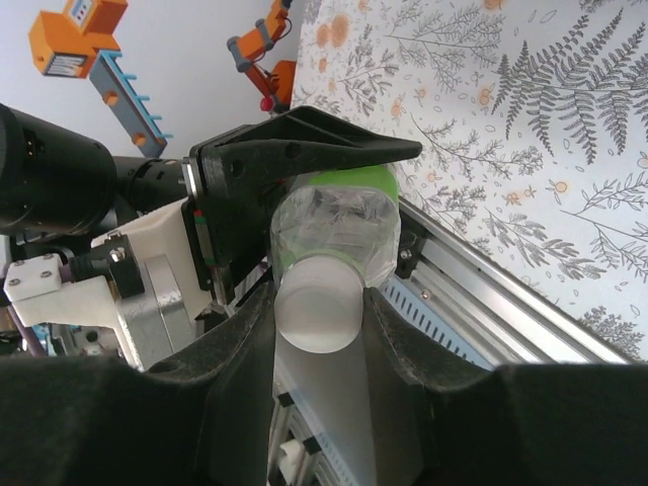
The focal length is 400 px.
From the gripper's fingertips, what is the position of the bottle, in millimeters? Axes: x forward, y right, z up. (21, 6, 25)
